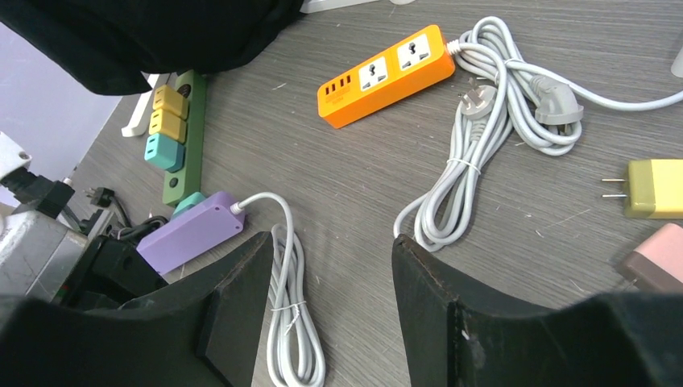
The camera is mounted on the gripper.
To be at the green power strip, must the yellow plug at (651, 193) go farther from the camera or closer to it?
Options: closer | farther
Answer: farther
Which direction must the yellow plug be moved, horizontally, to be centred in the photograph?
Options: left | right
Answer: left
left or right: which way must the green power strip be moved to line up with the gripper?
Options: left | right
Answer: right
